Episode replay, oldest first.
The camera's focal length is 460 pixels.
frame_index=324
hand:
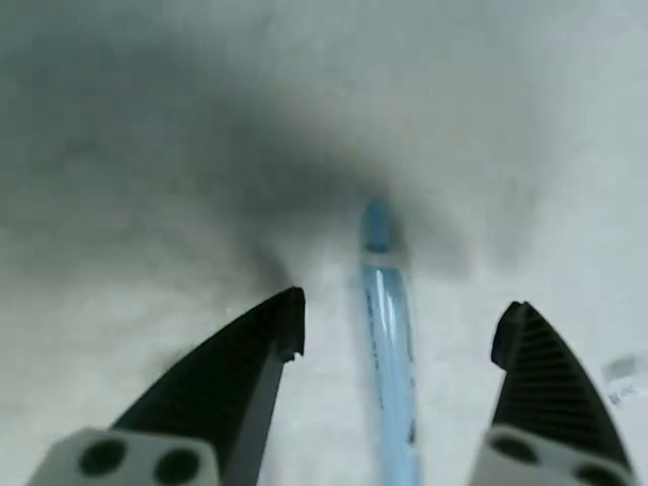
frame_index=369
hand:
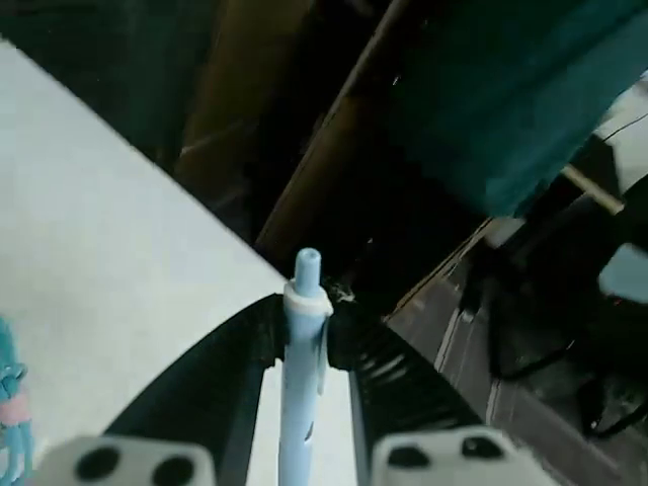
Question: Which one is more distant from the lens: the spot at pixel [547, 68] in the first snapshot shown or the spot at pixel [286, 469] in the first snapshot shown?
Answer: The spot at pixel [286, 469] in the first snapshot shown.

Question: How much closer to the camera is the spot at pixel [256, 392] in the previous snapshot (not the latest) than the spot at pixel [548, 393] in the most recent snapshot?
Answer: 175.2 centimeters.

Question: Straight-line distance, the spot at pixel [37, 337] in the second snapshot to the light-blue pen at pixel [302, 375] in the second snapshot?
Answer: 33.9 centimeters.

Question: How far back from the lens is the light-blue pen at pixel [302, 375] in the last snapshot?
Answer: 13.9 centimeters.

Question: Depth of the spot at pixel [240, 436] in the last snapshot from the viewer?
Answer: 9.3 centimeters.

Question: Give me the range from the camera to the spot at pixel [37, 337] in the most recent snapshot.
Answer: 37.9 centimeters.

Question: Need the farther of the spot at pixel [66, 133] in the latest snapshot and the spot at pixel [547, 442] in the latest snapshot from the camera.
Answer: The spot at pixel [547, 442] in the latest snapshot.

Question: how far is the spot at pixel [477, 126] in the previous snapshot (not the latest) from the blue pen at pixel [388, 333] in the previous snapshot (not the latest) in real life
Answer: 7.1 centimeters.

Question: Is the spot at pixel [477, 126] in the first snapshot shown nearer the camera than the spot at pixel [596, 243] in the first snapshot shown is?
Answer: Yes.

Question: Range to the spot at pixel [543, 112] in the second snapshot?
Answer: 79.6 centimeters.

